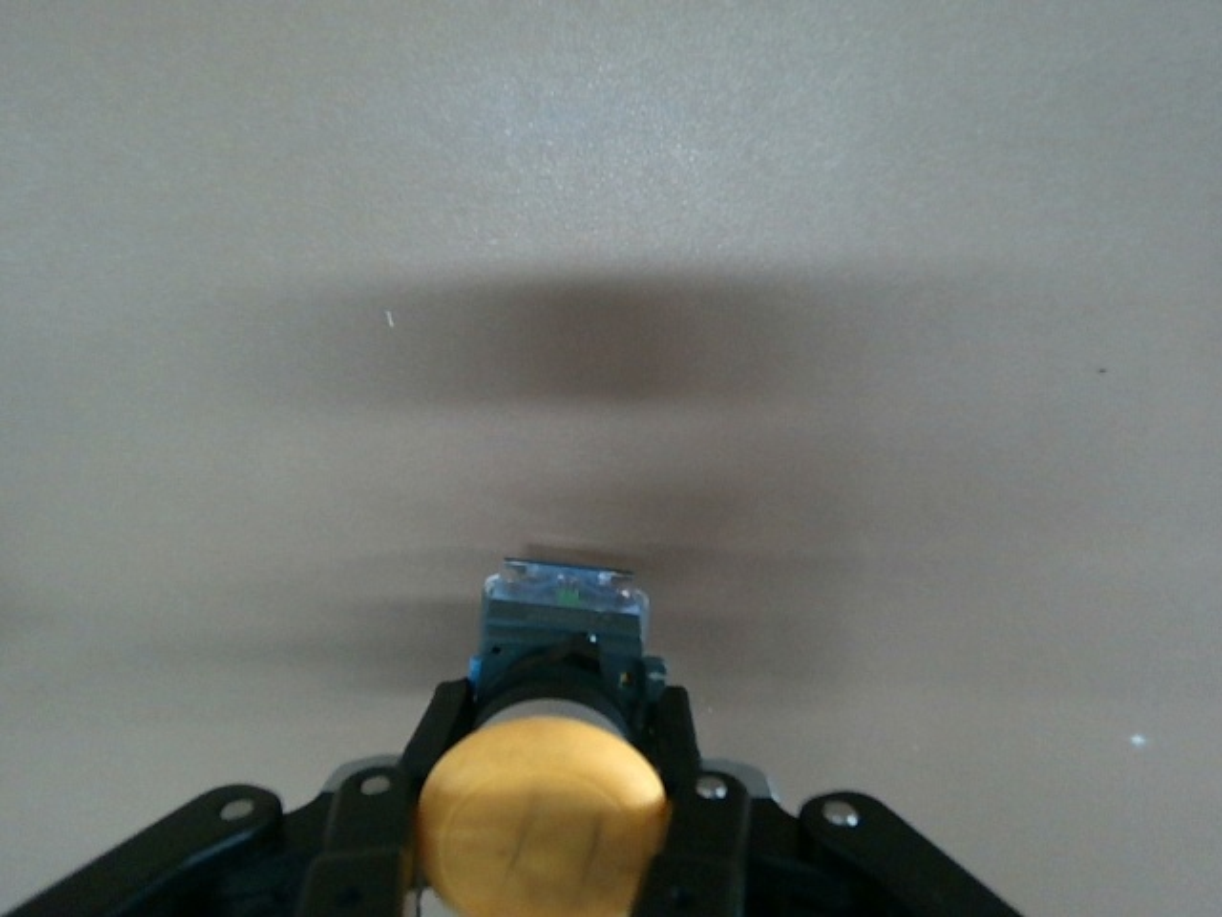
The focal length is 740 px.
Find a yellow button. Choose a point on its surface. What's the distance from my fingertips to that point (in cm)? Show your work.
Where the fingertips would meet: pixel (567, 730), depth ≈ 16.4 cm
Yellow button: pixel (541, 816), depth ≈ 11.1 cm
Ahead = object depth − fingertip depth = 11.1 − 16.4 = -5.3 cm
Right of the fingertips ≈ 0.0 cm
Down from the fingertips ≈ -0.6 cm
Distance = √(ahead² + right² + down²) = √((-5.3)² + 0.0² + (-0.6)²) = 5.3 cm
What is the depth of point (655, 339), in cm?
17.6
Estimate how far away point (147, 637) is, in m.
0.20
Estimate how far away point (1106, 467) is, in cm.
18.0
